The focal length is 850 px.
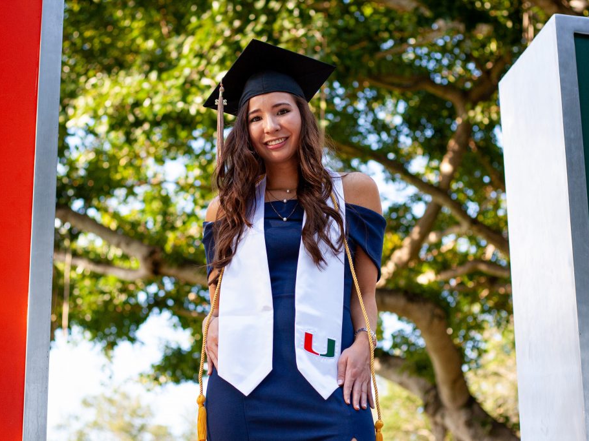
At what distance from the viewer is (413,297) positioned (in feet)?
30.5

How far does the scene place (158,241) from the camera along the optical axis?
10903 millimetres

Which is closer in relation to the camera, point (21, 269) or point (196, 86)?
point (21, 269)

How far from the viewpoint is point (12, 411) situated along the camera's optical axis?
7.82ft

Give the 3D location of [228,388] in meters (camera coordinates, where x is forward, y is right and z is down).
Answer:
(2.65, -0.21, 0.52)

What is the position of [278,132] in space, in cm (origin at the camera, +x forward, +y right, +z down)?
(287, -5, -30)

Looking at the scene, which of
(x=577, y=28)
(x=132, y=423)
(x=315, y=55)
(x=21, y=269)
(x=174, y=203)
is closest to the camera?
(x=21, y=269)

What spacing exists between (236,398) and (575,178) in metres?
1.29

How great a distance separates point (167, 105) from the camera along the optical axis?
7948mm

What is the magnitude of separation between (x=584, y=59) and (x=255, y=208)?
48.3 inches

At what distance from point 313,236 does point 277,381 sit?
47 cm

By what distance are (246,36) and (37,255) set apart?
545cm

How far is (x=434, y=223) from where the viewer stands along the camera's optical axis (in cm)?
1107

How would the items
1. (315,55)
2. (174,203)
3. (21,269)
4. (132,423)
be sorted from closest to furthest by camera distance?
(21,269)
(315,55)
(174,203)
(132,423)

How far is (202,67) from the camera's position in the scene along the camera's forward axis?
7.78 m

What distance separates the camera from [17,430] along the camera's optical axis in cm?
238

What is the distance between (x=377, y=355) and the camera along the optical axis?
1076 centimetres

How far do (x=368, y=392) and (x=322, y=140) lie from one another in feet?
2.99

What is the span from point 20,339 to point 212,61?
18.2ft

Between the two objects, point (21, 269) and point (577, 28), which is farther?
point (577, 28)

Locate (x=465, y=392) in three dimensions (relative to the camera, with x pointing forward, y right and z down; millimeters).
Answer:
(9995, 2009, 2024)

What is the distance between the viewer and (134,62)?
9.54 m

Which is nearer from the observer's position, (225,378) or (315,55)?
(225,378)
